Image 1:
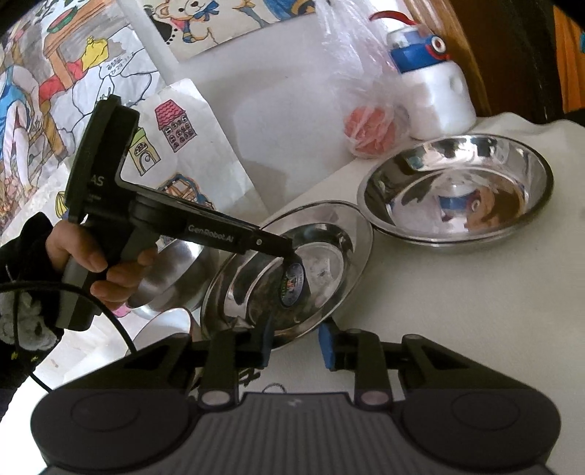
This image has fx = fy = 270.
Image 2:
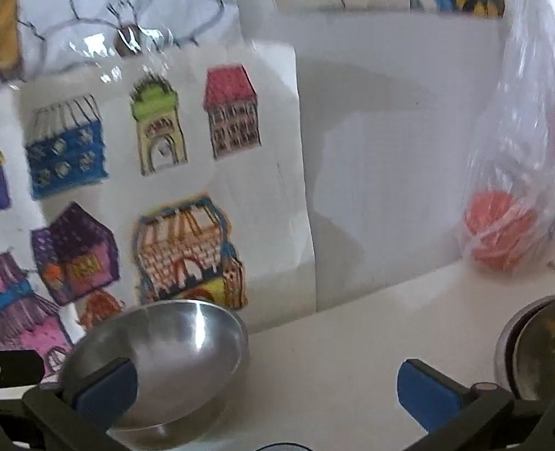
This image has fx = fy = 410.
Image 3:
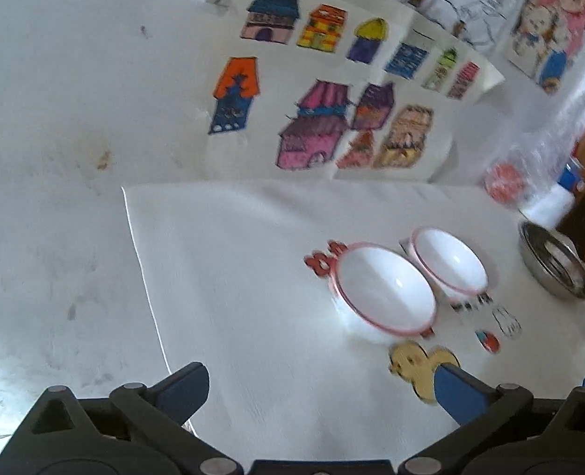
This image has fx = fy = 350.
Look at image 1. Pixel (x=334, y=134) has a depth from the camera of 38 centimetres.
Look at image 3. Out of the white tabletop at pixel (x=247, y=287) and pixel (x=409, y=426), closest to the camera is pixel (x=409, y=426).
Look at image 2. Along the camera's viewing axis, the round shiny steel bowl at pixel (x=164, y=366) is 27 centimetres out.
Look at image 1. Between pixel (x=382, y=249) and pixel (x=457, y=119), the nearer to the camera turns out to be pixel (x=382, y=249).
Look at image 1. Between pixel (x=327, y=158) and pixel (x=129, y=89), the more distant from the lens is pixel (x=327, y=158).
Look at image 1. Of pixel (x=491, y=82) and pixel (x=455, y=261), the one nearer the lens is pixel (x=455, y=261).
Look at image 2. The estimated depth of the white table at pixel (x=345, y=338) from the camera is 31 centimetres.
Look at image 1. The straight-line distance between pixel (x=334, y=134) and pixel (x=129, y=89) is 30 centimetres.
